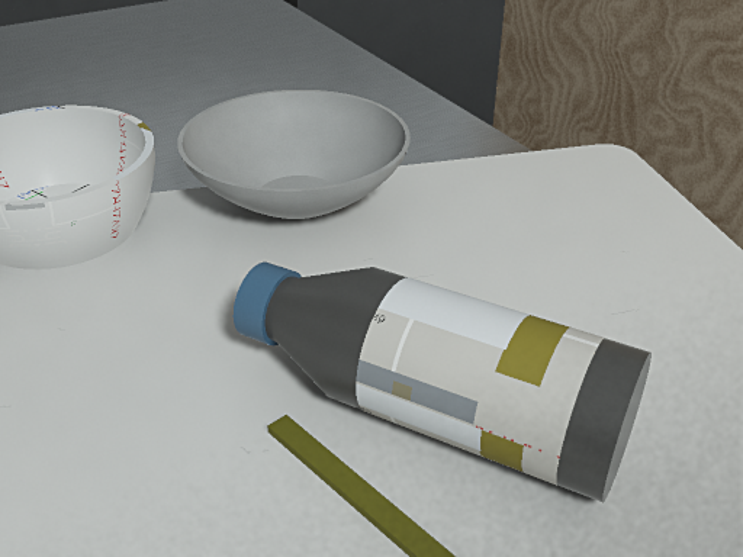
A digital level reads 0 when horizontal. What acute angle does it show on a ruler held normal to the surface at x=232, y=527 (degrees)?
About 90 degrees

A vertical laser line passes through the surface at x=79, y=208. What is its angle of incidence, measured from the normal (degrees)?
About 84 degrees

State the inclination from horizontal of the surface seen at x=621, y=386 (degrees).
About 22 degrees

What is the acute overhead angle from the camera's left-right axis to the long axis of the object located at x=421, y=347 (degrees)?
About 28 degrees

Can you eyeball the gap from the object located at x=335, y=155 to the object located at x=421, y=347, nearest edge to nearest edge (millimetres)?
About 53 mm

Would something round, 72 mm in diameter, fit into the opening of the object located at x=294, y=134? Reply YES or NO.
YES

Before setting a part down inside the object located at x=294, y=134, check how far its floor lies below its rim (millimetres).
About 35 mm

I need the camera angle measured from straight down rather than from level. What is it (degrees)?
About 55 degrees

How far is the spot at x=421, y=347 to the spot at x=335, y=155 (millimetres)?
About 210 mm

